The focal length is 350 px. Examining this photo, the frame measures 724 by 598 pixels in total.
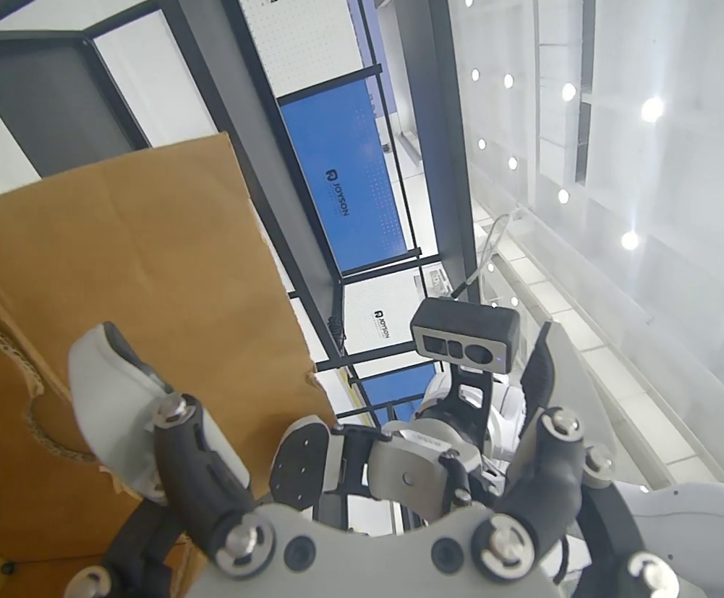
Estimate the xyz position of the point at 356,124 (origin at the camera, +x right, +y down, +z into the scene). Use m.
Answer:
(-0.036, -1.263, 2.524)

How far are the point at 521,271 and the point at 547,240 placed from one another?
0.638 metres

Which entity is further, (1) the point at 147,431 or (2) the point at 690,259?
(2) the point at 690,259

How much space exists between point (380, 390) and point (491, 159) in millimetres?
4282

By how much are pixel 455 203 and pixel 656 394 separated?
589.0cm

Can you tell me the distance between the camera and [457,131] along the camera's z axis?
0.543 metres

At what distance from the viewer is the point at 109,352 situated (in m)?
0.082

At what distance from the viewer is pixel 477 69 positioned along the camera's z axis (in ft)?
17.031

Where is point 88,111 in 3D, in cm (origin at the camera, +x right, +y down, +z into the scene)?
(-57.9, -39.6, 72.7)

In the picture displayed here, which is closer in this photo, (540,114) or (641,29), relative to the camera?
(641,29)

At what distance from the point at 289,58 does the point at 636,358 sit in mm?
5851

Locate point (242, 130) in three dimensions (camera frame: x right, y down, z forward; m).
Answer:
(-0.194, -0.274, 0.571)

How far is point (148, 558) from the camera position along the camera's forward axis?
7.5 cm

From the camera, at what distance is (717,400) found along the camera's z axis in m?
3.734

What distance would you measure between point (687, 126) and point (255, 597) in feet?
16.892

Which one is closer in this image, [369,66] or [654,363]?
[369,66]

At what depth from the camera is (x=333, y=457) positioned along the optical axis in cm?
22.3

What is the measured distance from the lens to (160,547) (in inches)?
3.05

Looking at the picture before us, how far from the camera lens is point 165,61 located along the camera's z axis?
198.3cm

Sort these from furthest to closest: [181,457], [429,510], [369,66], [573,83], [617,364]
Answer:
[617,364]
[573,83]
[369,66]
[429,510]
[181,457]

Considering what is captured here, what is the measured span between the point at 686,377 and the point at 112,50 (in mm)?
6353

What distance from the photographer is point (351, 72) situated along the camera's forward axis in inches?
91.93

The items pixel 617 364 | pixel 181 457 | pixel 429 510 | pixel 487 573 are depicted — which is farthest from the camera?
pixel 617 364
